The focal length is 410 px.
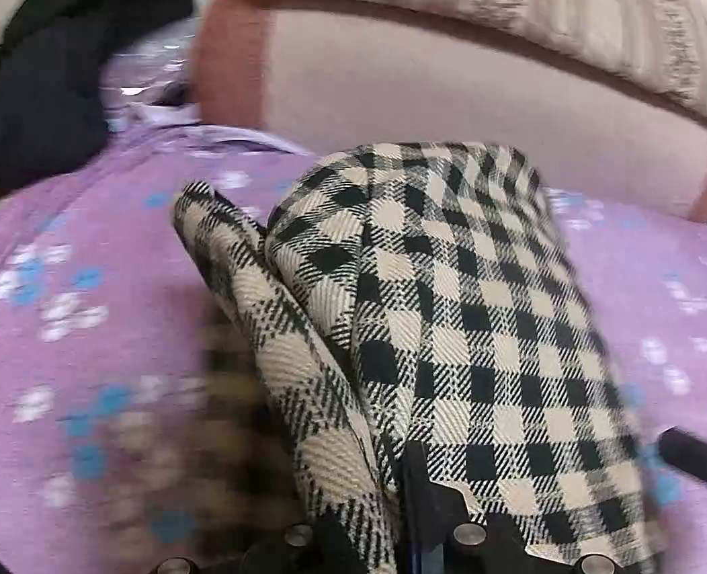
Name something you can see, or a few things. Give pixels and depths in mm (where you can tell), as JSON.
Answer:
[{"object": "pink padded headboard", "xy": [456, 87], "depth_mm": 407}, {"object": "cream-and-black checked garment", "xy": [456, 302]}, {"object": "purple flowered bed sheet", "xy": [53, 369], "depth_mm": 205}]

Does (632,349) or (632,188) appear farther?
(632,188)

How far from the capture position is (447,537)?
0.071 metres

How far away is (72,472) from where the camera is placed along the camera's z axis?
0.544ft

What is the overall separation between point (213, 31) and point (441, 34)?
0.808 feet

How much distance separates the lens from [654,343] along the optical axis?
280mm

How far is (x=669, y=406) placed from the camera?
238 mm

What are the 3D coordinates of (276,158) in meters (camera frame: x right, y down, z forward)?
(-0.077, -0.129, 0.396)

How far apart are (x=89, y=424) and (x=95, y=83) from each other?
15.43 inches

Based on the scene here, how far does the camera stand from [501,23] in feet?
1.183

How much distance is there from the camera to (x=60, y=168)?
314mm

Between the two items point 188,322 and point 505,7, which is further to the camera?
point 505,7

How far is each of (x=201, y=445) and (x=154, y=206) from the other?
216 mm

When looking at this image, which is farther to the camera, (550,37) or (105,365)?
(550,37)

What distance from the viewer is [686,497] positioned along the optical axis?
0.614ft

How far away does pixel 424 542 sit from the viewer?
0.072 m

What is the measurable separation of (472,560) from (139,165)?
1.345ft

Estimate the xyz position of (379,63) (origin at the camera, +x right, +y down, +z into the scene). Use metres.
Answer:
(0.022, -0.237, 0.393)
